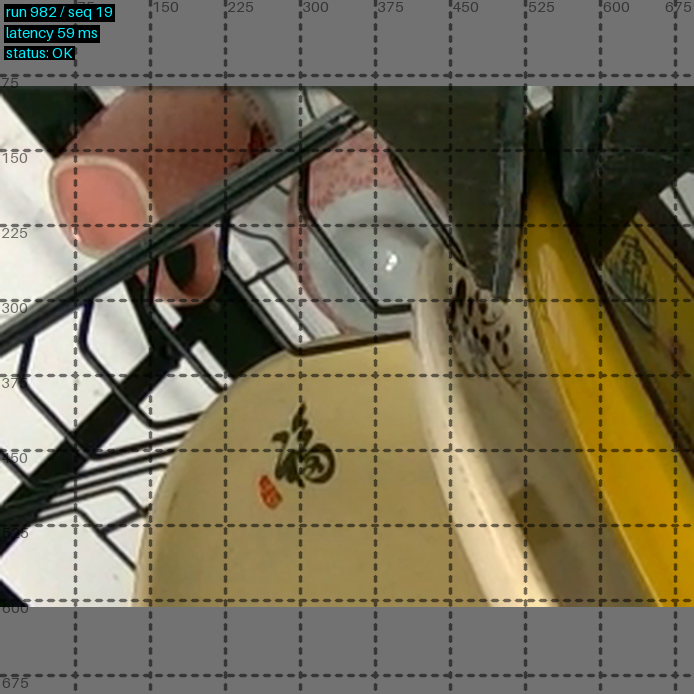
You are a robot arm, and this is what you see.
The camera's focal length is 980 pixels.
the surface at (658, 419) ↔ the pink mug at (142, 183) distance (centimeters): 30.3
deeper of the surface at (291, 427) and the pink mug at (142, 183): pink mug at (142, 183)
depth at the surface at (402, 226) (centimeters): 39.0
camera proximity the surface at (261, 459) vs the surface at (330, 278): surface at (261, 459)
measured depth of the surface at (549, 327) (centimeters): 11.2
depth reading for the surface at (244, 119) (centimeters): 42.7
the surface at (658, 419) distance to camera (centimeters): 10.0
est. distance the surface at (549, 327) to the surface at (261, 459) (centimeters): 12.4
